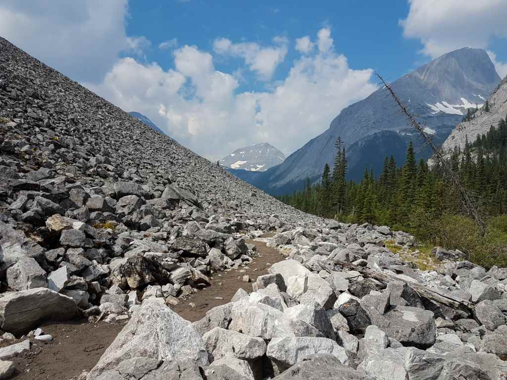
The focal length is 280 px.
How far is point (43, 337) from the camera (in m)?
5.742
